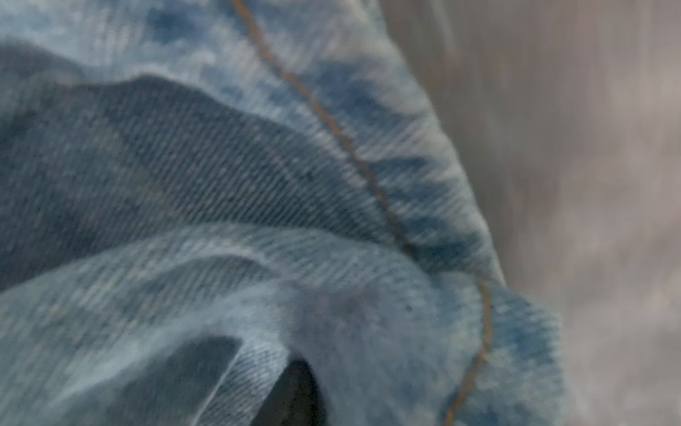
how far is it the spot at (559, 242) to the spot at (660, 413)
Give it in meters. Roughly 0.057 m.
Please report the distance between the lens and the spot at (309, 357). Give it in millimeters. Roughly 90 mm.
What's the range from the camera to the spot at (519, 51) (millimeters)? Roughly 61 mm.
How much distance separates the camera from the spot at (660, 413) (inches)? Roughly 4.2 in.
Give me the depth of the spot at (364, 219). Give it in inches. Roughly 3.0 in.
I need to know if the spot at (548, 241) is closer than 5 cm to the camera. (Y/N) N.
